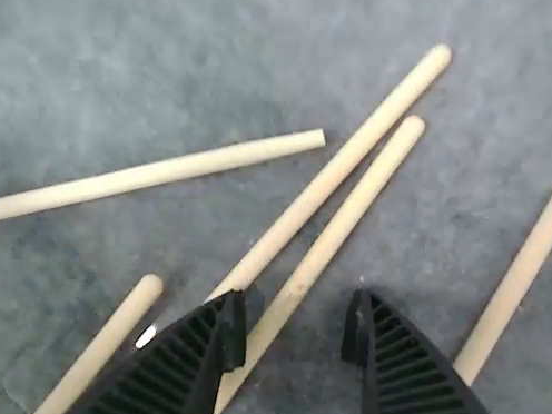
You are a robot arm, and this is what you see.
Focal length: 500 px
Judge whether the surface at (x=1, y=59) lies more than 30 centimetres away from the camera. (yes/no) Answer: no
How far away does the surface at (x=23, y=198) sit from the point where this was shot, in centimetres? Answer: 14.1 centimetres
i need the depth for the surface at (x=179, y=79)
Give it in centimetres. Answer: 14.5 centimetres
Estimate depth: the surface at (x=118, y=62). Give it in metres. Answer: 0.148 metres
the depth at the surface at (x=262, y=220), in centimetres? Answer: 13.7 centimetres
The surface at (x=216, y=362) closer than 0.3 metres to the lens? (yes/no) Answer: yes
